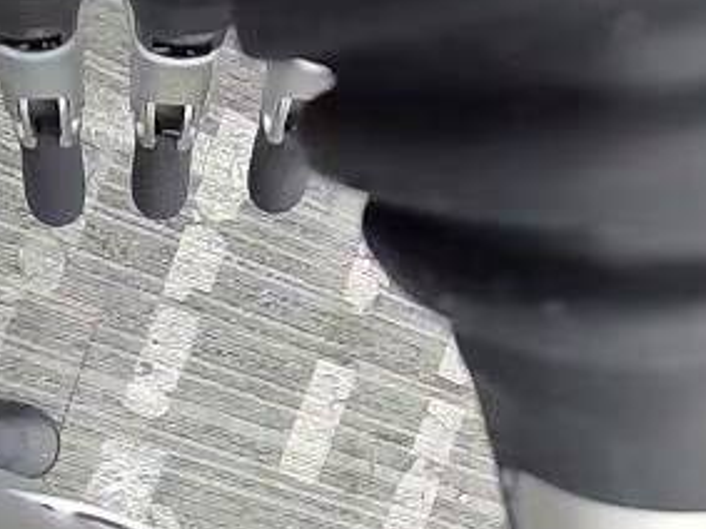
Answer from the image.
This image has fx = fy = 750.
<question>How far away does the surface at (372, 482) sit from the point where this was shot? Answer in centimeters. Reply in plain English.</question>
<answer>The distance between the lens and the surface at (372, 482) is 75.7cm.</answer>
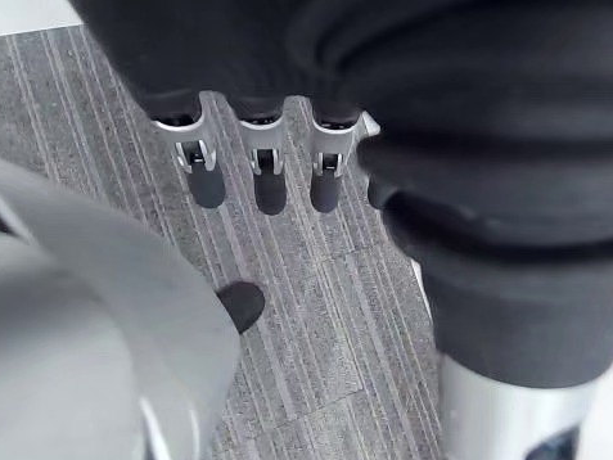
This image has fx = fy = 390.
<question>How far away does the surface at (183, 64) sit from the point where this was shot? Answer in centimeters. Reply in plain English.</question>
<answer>The distance between the lens and the surface at (183, 64) is 8.8cm.</answer>
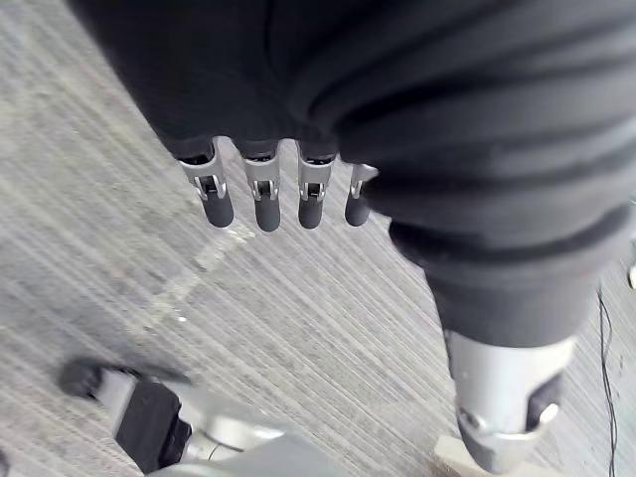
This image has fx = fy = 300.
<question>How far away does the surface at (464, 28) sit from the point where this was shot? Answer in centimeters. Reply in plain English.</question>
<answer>The distance between the lens and the surface at (464, 28) is 3.9cm.</answer>
